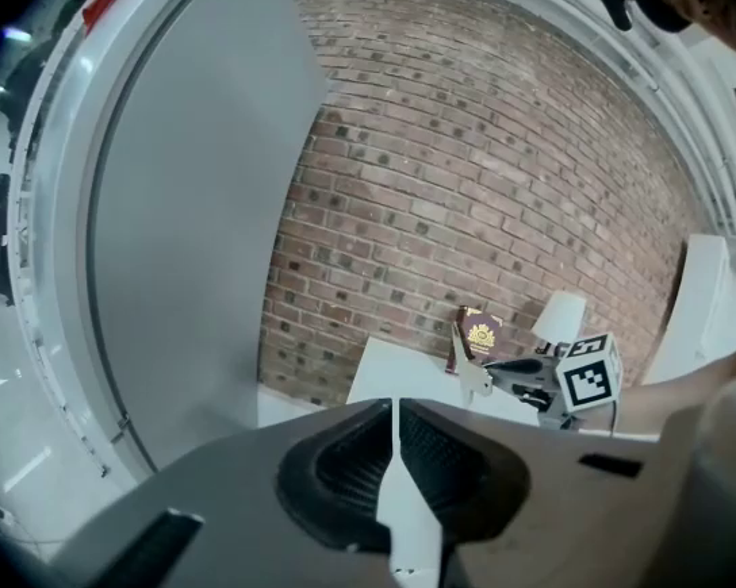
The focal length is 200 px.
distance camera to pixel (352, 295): 0.684 m
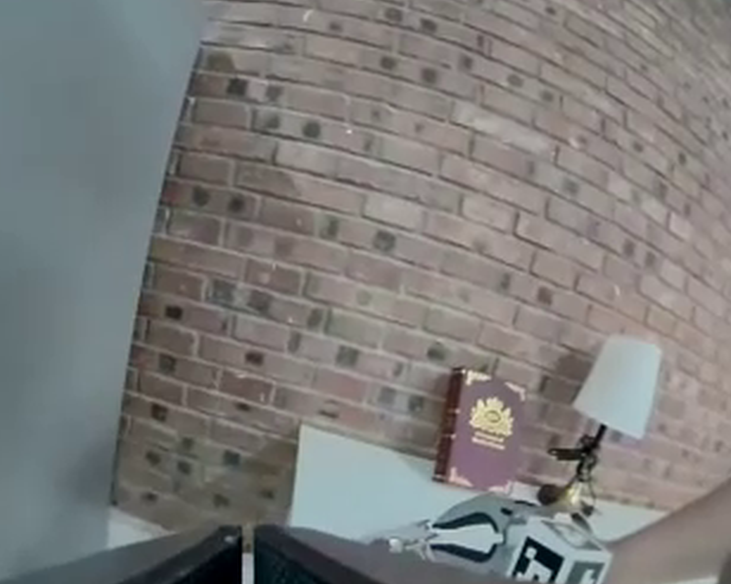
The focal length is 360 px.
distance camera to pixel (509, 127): 0.747 m
